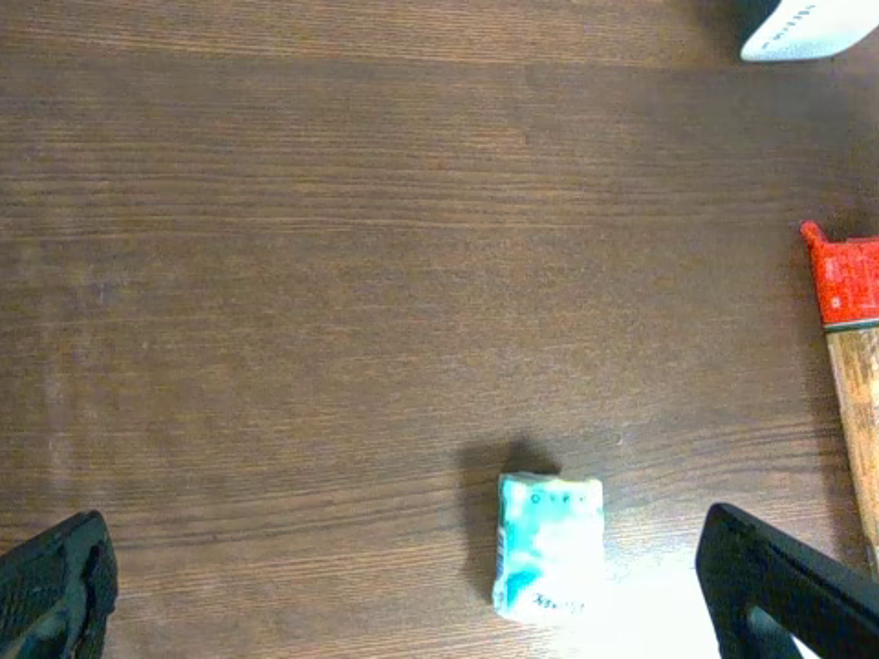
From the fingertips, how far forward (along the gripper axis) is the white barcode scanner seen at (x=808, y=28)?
34.8 centimetres

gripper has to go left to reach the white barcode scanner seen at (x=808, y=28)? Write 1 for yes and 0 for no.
0

